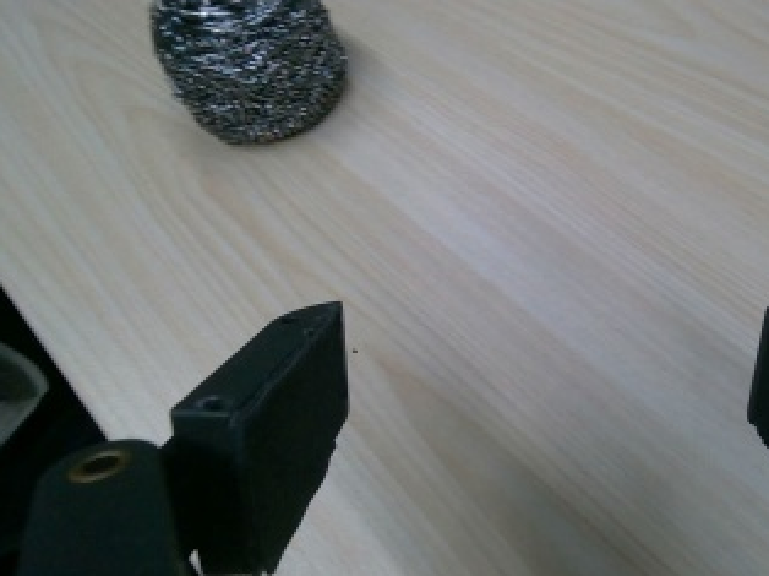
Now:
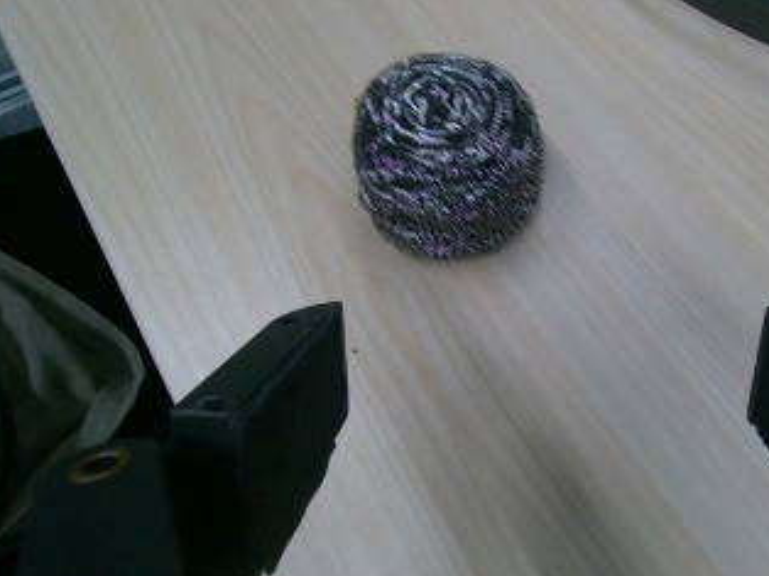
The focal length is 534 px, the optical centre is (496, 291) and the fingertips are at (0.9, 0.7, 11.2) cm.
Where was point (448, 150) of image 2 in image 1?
[229, 19]
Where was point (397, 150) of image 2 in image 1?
[186, 28]
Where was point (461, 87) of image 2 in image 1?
out of view
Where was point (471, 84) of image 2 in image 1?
out of view
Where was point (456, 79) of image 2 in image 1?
out of view
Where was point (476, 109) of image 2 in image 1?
out of view
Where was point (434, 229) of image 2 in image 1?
[239, 97]
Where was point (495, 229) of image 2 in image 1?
[299, 93]
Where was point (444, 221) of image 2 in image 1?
[244, 85]
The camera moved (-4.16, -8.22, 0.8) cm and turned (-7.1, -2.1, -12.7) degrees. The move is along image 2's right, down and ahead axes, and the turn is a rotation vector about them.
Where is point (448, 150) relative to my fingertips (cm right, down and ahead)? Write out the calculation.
Same point in image 1: (229, 19)
Lens distortion: small
Corrected for the turn = (229, 19) rotated by (7.1, 2.1, 12.7) degrees = (310, -120)
Shift in y = -120 − 150 = -270 px
Pixels from centre = -120 − 291 = -411 px
Depth = (focal length × move down − pixels from centre × move ahead) / shift = (534 × (-8.22) − (-411) × 0.8) / (-270) = (-4389.48 − (-328.8)) / (-270) = -4060.68 / (-270) = 15.0 cm
Right of the camera = (x − centre x) × depth / focal length = (448 − 496) × 15.0 / 534 = -1.3 cm
Down from the camera = (y − centre y) × depth / focal length = (150 − 291) × 15.0 / 534 = -4.0 cm
From the fingertips = (right, down, depth) − fingertips = (-1.3, -4.0, 15.0) − (0.9, 0.7, 11.2) = (-2.2, -4.7, 3.8) cm
Between the fingers? no
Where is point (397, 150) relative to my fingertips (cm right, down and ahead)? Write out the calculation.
Same point in image 1: (186, 28)
Lens distortion: small
Corrected for the turn = (186, 28) rotated by (7.1, 2.1, 12.7) degrees = (264, -119)
Shift in y = -119 − 150 = -269 px
Pixels from centre = -119 − 291 = -410 px
Depth = (focal length × move down − pixels from centre × move ahead) / shift = (534 × (-8.22) − (-410) × 0.8) / (-269) = (-4389.48 − (-328)) / (-269) = -4061.48 / (-269) = 15.1 cm
Right of the camera = (x − centre x) × depth / focal length = (397 − 496) × 15.1 / 534 = -2.8 cm
Down from the camera = (y − centre y) × depth / focal length = (150 − 291) × 15.1 / 534 = -4.0 cm
From the fingertips = (right, down, depth) − fingertips = (-2.8, -4.0, 15.1) − (0.9, 0.7, 11.2) = (-3.7, -4.7, 3.9) cm
Between the fingers? no
